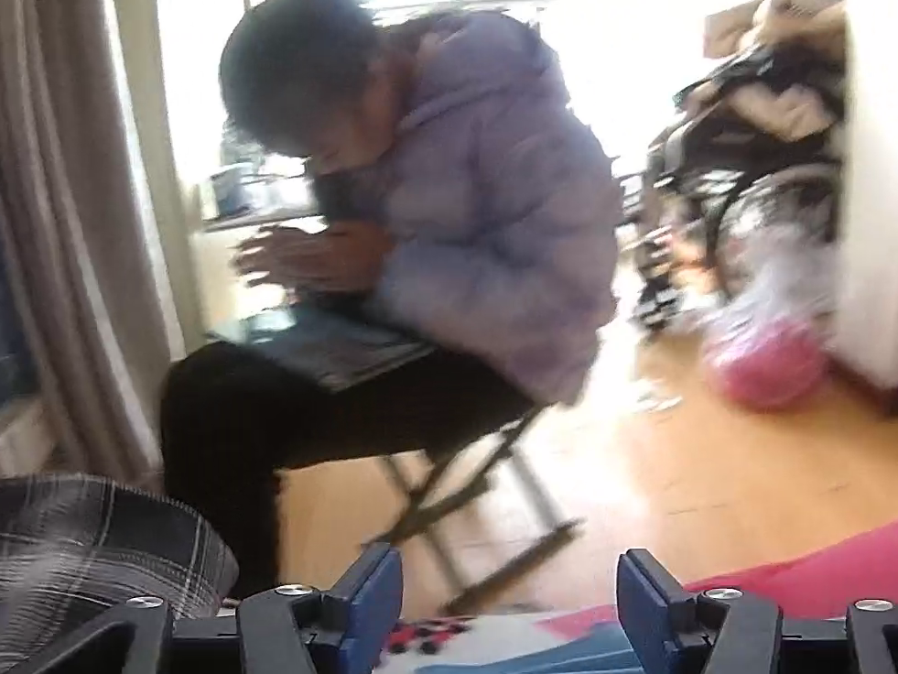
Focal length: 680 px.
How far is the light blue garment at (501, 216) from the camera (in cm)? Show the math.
Real size ≈ 33.5 cm
Opposite edges: (443, 345), (563, 84)
Apparent size = √((563 − 443)² + (345 − 84)²) = 287 px
Distance from the camera = focal length × real size ÷ apparent size = 680 × 33.5 ÷ 287 = 79.4 cm
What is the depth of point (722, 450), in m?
1.348
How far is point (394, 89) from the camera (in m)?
0.697
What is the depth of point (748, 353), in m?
1.456
